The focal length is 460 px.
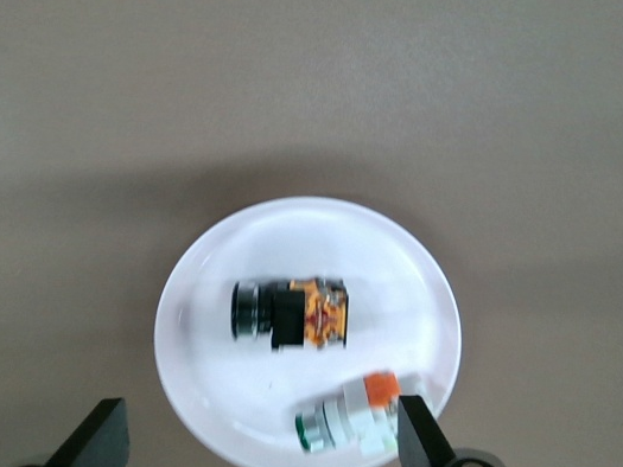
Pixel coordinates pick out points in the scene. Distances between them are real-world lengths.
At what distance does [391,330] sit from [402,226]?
0.066 m

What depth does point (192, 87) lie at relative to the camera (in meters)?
0.262

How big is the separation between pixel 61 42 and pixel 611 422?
1.375 feet

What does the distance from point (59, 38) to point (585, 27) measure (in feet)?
0.965

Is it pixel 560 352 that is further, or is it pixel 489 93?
pixel 560 352

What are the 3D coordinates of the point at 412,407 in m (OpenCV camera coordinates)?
(0.030, 0.052, 0.137)

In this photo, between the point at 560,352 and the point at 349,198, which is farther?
the point at 560,352

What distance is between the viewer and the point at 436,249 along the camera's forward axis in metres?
0.284

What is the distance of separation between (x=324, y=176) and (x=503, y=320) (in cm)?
14.6

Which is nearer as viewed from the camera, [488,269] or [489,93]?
[489,93]

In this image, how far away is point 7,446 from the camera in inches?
12.18

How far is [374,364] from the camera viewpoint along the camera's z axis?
29.6cm

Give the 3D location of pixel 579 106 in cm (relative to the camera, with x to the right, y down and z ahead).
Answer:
(15.3, -7.3, 26.7)

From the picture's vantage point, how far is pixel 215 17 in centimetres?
25.4

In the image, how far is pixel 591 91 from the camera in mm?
265

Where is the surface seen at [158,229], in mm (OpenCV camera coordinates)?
(-94, -3, 279)

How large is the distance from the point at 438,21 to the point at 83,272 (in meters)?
0.259

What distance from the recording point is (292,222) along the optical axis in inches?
10.77

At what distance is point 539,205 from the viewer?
0.279 meters

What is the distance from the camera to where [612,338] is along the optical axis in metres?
0.297

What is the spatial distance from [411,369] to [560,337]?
0.320ft
